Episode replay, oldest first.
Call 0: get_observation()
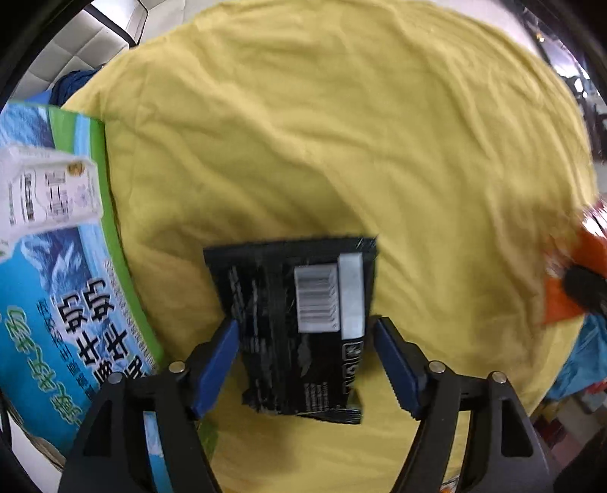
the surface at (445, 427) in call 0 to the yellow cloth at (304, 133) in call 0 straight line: 11.1 centimetres
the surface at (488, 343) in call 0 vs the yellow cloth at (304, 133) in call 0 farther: the surface at (488, 343) in call 0
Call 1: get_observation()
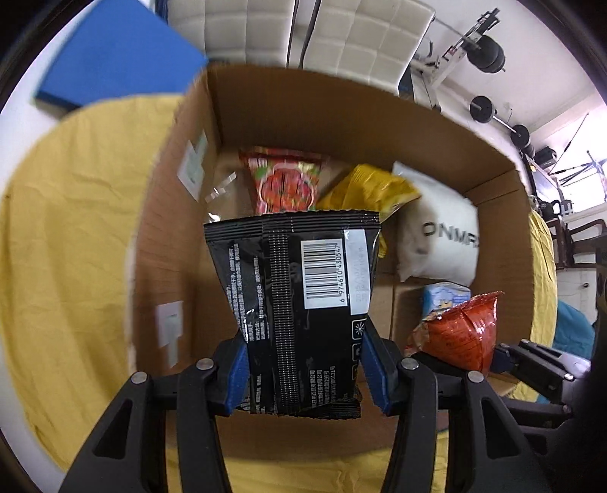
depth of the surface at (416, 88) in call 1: 131.7 centimetres
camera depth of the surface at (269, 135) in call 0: 8.3 centimetres
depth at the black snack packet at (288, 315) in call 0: 9.4 centimetres
